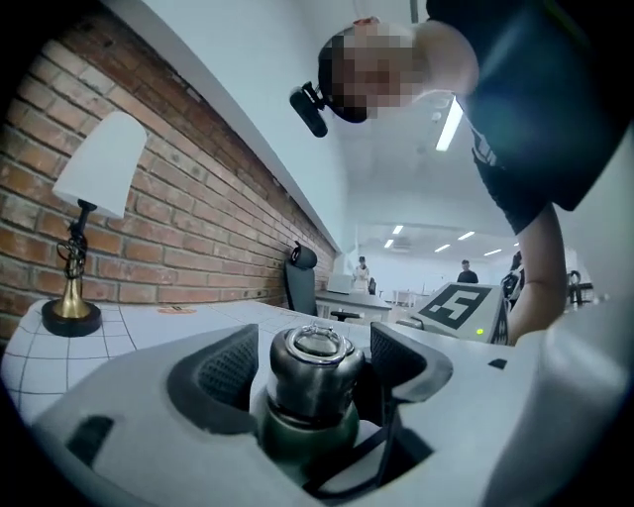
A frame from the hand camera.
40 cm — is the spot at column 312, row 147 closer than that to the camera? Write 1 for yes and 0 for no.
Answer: 0
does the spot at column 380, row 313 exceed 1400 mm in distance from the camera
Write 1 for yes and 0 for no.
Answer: 0
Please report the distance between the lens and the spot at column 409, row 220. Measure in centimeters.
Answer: about 261.5 cm
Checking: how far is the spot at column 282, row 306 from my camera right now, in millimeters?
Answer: about 1076 mm
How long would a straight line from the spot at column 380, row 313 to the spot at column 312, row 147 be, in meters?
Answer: about 1.442 m
